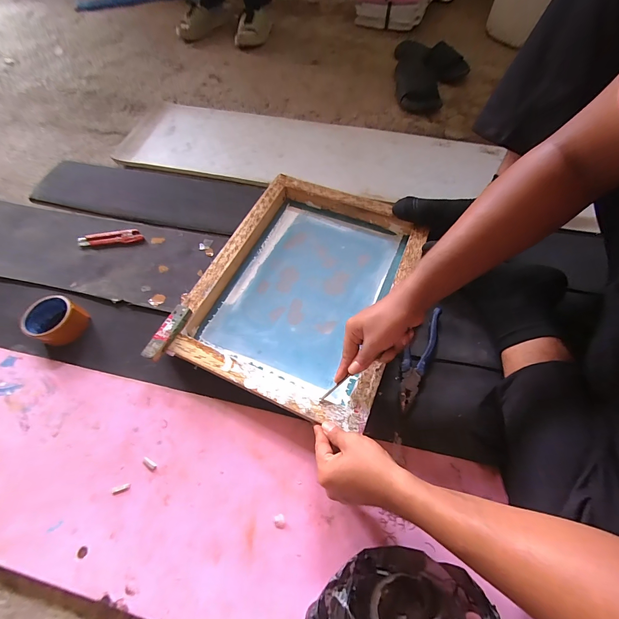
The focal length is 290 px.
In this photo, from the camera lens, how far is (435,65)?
885 millimetres

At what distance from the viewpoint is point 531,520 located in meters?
0.286

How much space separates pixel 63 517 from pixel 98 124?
1038 mm

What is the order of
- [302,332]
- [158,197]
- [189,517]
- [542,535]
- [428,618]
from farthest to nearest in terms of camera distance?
[158,197]
[302,332]
[189,517]
[428,618]
[542,535]

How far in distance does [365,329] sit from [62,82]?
141.6 centimetres

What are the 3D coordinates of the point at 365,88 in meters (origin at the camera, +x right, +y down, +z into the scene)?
(0.169, -0.675, 0.891)

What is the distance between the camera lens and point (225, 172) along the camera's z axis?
78.1 centimetres

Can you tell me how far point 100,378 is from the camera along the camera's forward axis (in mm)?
512

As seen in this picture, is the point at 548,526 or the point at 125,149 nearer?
the point at 548,526

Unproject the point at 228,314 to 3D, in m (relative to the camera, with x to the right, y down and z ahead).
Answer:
(-0.157, 0.010, 0.563)

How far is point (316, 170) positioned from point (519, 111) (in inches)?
17.30

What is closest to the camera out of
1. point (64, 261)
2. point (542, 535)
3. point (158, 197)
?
point (542, 535)

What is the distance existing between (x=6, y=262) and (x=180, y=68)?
0.885 metres

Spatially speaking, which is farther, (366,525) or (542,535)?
(366,525)

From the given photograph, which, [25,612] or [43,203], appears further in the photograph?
[43,203]

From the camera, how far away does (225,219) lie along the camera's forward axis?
0.704 m

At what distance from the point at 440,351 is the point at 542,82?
0.415m

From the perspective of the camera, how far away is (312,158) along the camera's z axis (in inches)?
30.44

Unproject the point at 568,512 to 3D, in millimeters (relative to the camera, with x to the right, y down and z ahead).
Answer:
(270, 211, 304)

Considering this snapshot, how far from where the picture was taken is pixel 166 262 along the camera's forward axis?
2.055 feet

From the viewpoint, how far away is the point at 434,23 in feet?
3.724

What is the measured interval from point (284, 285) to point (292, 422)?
0.859 ft

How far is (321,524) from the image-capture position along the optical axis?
407 millimetres
